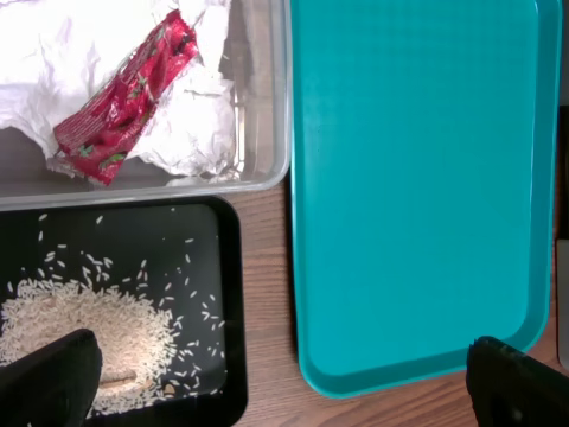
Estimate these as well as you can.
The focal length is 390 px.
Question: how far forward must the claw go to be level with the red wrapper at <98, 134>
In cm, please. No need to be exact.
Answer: 17

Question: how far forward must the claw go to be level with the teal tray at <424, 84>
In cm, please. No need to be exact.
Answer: 32

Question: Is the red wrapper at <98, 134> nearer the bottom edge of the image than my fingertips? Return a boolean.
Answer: False

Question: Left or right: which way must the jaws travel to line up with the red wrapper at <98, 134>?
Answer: left

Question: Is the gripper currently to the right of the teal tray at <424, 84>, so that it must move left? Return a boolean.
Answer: False

